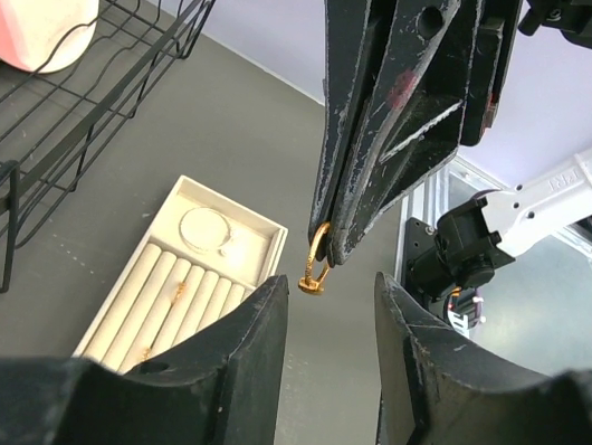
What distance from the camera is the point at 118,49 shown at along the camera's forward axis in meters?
0.564

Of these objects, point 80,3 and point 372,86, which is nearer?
point 372,86

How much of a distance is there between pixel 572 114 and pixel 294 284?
0.565 meters

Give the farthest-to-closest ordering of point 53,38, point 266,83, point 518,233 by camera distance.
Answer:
point 266,83 > point 53,38 > point 518,233

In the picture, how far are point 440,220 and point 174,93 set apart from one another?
374mm

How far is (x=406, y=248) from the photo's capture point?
0.611 meters

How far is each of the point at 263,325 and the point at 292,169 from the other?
51.3 cm

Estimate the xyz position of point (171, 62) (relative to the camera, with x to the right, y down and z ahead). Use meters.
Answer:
(-0.166, -0.215, 0.598)

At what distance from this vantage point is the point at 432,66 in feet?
0.527

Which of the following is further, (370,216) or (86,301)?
(86,301)

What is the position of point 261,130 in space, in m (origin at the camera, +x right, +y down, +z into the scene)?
(-0.046, -0.128, 0.615)

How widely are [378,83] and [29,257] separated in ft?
1.237

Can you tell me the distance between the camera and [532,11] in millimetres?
224

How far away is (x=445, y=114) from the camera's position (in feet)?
0.530

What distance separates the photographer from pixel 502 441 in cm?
4.1

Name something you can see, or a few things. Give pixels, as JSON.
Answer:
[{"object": "silver hoop", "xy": [206, 226]}, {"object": "small gold ring", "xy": [315, 265]}]

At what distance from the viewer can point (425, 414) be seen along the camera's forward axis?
63mm

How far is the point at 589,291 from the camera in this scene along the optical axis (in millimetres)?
794
